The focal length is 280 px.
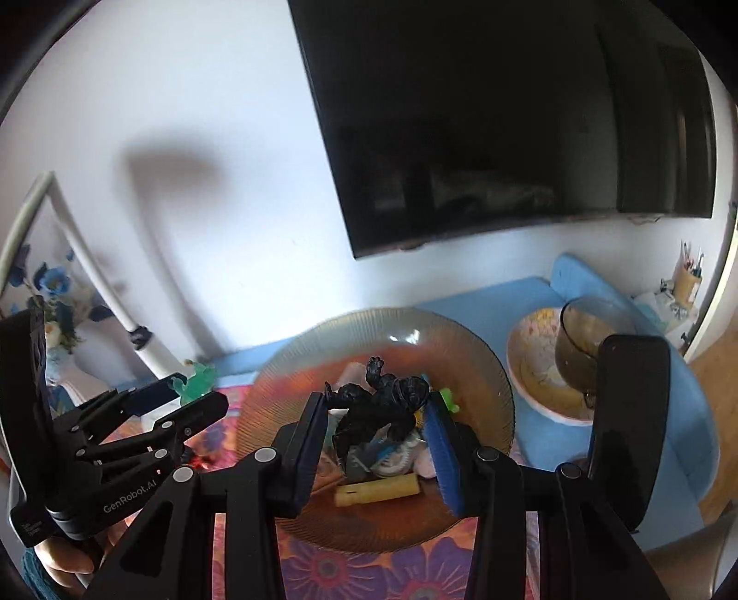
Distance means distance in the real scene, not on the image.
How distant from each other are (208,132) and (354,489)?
0.432m

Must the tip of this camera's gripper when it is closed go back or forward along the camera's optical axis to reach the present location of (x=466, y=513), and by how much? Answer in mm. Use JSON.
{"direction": "back", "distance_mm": 69}

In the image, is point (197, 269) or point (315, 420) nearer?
point (315, 420)

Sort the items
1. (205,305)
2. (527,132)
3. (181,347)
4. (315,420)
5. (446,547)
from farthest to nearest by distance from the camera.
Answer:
1. (181,347)
2. (205,305)
3. (527,132)
4. (446,547)
5. (315,420)

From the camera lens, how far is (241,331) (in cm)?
44.6

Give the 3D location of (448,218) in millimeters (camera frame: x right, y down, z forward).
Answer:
(78, -111, 269)

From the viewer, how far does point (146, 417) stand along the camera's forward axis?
0.353 meters

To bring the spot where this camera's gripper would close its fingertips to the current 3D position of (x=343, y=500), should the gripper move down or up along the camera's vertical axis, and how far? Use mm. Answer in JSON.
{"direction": "down", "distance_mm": 124}

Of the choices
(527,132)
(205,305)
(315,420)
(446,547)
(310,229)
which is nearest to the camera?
(315,420)

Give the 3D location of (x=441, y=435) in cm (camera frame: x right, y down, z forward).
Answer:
(2.3, 3.6, 8.8)

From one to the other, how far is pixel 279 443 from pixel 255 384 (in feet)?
0.762

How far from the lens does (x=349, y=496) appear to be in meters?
0.230

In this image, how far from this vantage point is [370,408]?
117 mm

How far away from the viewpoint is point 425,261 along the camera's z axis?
41.2 centimetres

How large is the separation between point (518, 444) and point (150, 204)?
552mm

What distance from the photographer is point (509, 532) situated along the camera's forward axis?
0.045 meters

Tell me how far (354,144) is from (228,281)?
278 mm

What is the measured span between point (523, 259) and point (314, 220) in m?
0.343

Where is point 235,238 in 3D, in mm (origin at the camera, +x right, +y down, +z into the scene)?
(-187, -121, 345)

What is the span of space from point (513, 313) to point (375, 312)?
22.0 centimetres

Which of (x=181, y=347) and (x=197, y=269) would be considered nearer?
(x=197, y=269)

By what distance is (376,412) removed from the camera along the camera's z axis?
116mm

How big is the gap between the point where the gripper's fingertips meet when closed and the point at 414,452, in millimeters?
161

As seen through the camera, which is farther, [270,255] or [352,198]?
[270,255]

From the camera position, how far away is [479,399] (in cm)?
26.8

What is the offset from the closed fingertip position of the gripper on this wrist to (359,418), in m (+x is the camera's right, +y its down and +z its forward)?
(-0.006, 0.002, -0.012)

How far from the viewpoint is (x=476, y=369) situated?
27.7cm
